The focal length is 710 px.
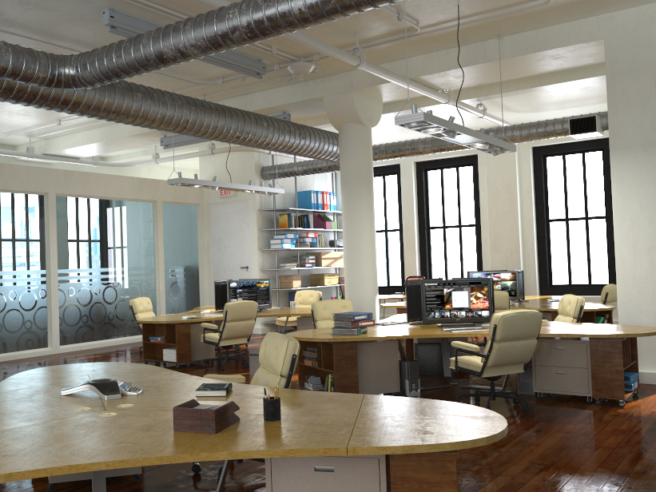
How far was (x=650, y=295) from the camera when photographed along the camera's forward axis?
9.00m

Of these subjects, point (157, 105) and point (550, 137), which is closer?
point (157, 105)

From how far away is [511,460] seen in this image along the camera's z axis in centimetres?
565

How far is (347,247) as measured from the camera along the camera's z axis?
1132 centimetres

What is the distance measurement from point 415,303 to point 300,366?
162 centimetres

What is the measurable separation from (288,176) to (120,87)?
7912 mm

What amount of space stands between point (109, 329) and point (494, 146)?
8545mm

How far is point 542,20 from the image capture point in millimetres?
9288

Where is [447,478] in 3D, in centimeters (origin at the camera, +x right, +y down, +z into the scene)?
(52, 103, 326)

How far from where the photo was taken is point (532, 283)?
54.4ft

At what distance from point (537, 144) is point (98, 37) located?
35.8 feet

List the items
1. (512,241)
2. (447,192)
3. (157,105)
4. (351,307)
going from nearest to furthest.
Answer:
(157,105) → (351,307) → (512,241) → (447,192)

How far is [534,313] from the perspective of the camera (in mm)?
7360

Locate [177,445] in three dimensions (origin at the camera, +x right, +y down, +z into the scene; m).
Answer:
(-0.67, 0.90, 3.13)

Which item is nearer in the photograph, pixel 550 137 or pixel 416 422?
pixel 416 422

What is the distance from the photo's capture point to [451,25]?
30.1ft

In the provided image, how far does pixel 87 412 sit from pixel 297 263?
1213cm

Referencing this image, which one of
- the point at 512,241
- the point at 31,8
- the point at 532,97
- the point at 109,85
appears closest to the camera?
the point at 31,8

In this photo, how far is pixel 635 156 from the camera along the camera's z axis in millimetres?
9071

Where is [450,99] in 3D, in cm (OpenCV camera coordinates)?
(190, -233, 1171)

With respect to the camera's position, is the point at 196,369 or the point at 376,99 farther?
the point at 376,99

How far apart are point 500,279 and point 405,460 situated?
9.94 metres

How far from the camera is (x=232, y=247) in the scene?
16165 mm
